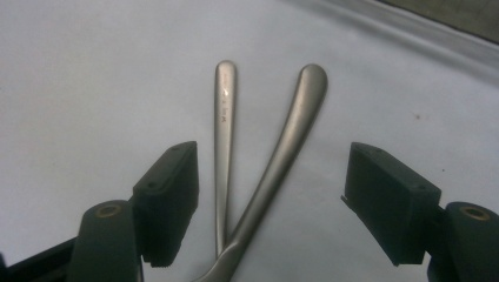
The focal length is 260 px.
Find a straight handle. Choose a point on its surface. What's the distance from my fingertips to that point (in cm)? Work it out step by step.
Where the fingertips would meet: at (269, 156), depth ≈ 11.2 cm
Straight handle: at (225, 141), depth ≈ 15.1 cm
Forward = object depth - fingertip depth = 15.1 - 11.2 = 3.9 cm
Right of the fingertips ≈ -2.3 cm
Down from the fingertips ≈ -0.6 cm
Straight-line distance = √(forward² + right² + down²) = √(3.9² + (-2.3)² + (-0.6)²) = 4.6 cm
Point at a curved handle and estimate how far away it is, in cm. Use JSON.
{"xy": [288, 146], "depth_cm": 14.5}
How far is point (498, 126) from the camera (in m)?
0.14
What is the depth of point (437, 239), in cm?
6.4
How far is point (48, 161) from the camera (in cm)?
16.1
